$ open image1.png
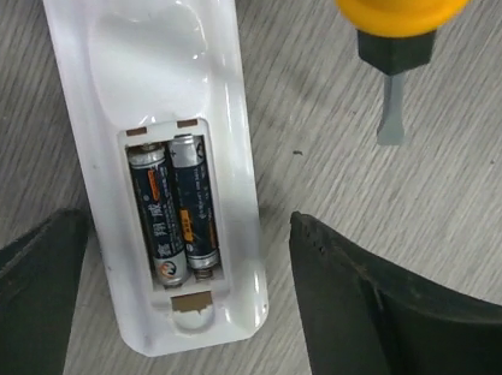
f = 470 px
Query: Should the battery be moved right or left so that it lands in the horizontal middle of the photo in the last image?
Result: Right
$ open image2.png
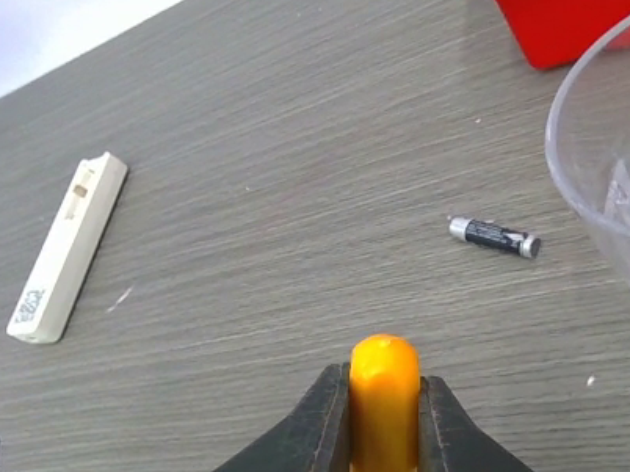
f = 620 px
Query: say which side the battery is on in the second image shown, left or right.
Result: Right
